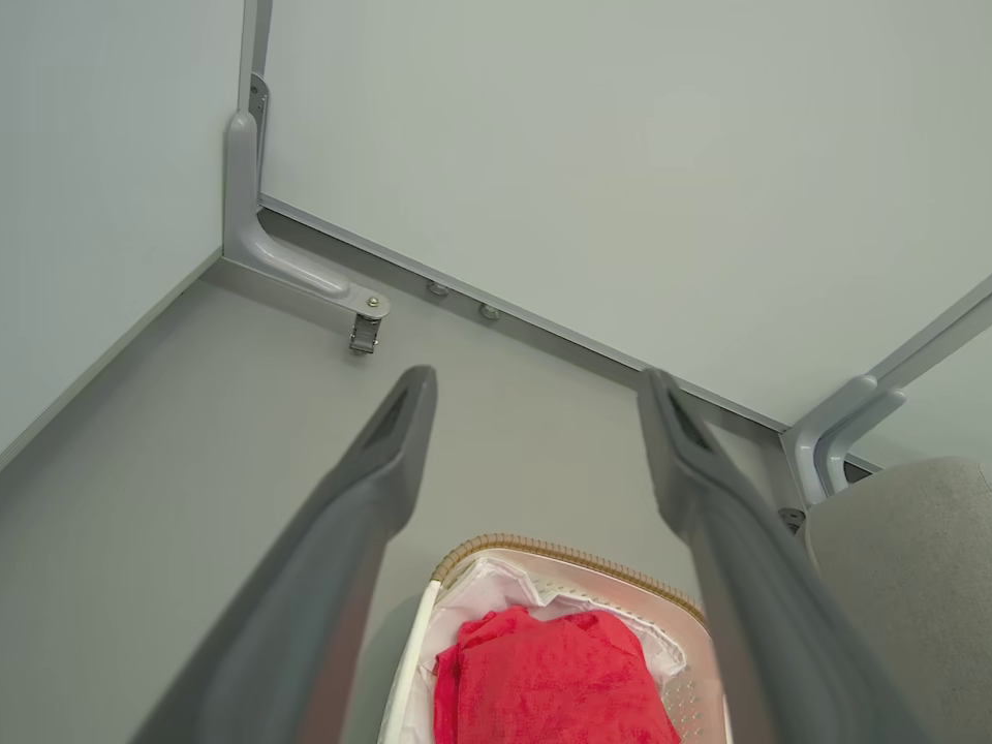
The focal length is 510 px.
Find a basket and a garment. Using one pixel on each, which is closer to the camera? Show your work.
Basket: at (565, 569), depth ≈ 46.1 cm
Garment: at (547, 683), depth ≈ 38.3 cm
Comparison: 38.3 < 46.1
Closer: garment
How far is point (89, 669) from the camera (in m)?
0.38
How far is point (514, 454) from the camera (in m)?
0.69
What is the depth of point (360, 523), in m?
0.07
